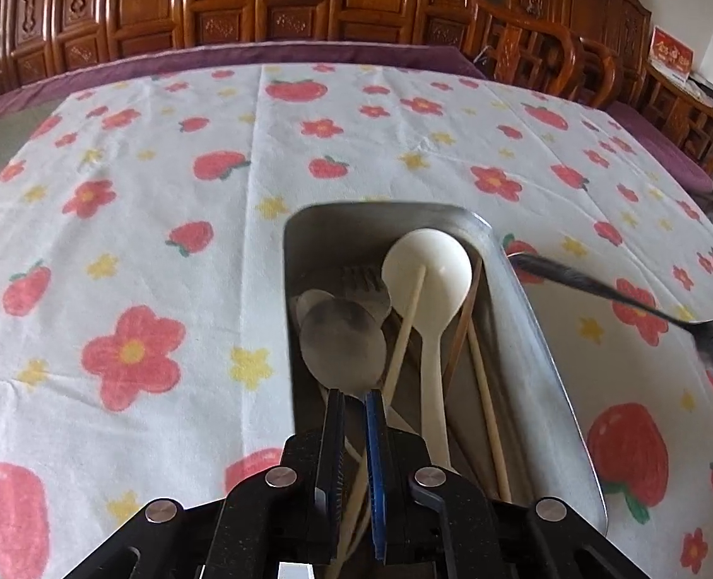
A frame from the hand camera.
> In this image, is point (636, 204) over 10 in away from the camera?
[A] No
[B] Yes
[B] Yes
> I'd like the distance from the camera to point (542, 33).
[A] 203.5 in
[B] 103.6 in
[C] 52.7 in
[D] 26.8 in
[D] 26.8 in
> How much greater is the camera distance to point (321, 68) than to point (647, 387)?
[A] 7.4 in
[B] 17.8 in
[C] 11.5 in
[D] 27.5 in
[C] 11.5 in
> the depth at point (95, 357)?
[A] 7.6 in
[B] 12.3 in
[A] 7.6 in
